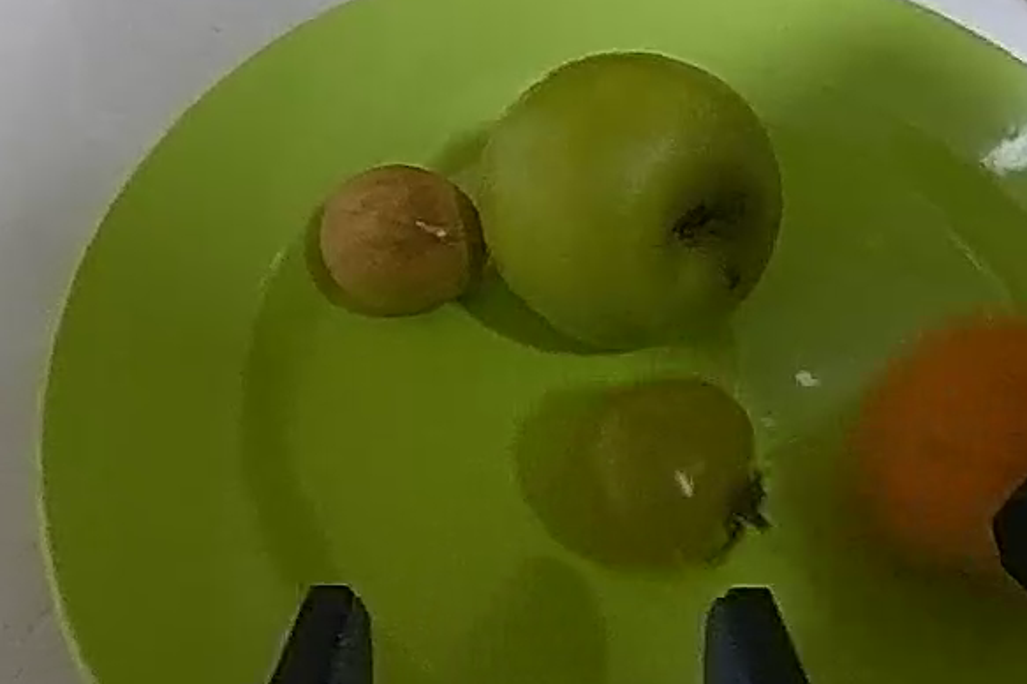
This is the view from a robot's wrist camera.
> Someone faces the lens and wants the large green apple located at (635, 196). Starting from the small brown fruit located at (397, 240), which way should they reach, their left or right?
left
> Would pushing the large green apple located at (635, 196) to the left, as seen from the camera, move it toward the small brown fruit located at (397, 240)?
yes
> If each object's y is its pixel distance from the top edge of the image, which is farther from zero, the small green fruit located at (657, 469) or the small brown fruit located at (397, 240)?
the small green fruit
